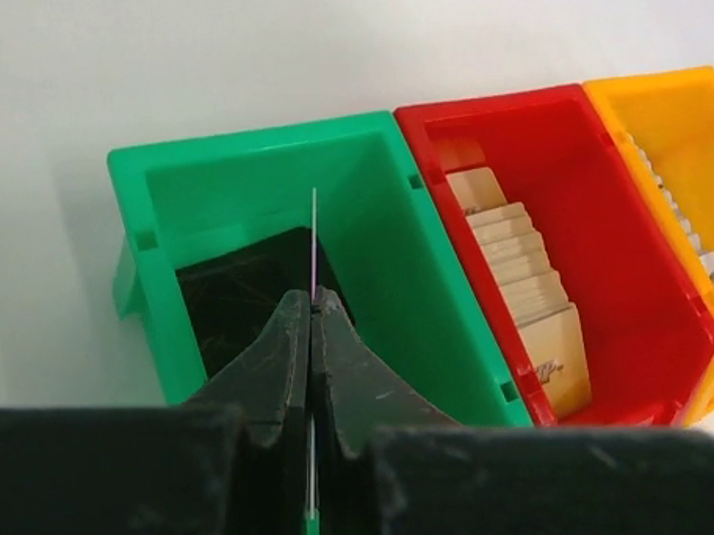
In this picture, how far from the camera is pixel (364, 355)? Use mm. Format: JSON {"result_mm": 103}
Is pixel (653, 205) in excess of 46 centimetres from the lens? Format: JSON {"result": false}
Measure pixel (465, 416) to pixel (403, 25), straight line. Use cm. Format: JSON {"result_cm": 26.6}
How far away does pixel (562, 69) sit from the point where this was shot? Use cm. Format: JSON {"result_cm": 44.9}
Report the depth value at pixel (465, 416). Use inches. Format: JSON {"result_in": 9.6}
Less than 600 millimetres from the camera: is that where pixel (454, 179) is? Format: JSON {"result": true}
